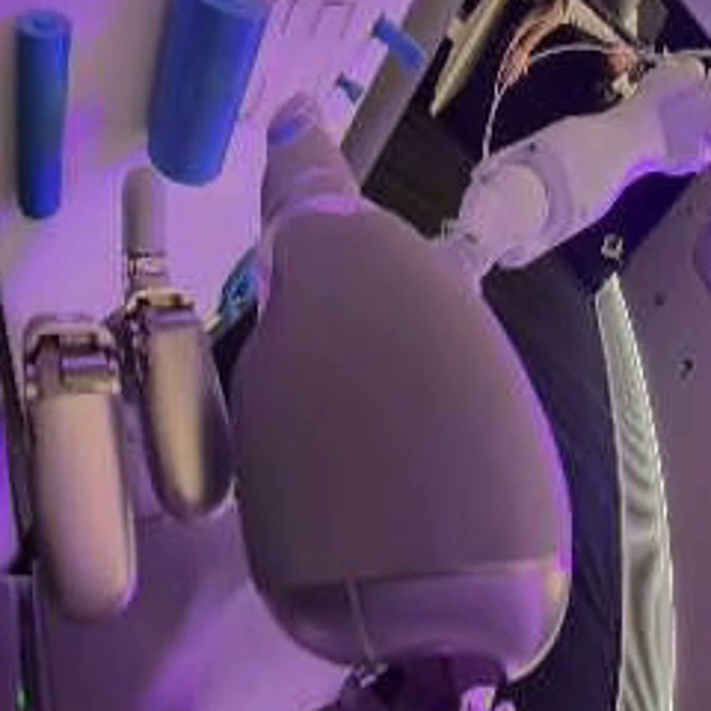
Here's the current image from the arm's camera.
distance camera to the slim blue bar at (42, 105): 6.5 cm
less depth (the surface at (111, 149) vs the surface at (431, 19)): the surface at (111, 149)
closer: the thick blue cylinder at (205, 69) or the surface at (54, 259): the thick blue cylinder at (205, 69)
